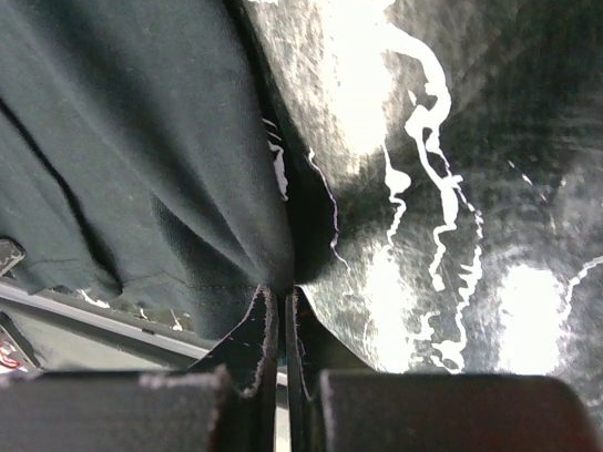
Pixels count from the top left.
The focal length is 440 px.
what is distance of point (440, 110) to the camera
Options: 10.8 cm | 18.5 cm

10.8 cm

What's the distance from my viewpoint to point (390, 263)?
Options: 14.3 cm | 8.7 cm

14.3 cm

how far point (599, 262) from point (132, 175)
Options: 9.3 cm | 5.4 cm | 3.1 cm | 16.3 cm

16.3 cm

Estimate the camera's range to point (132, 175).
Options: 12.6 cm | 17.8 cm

17.8 cm

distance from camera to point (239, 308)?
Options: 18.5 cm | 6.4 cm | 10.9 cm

18.5 cm

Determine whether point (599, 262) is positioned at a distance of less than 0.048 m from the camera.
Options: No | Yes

No

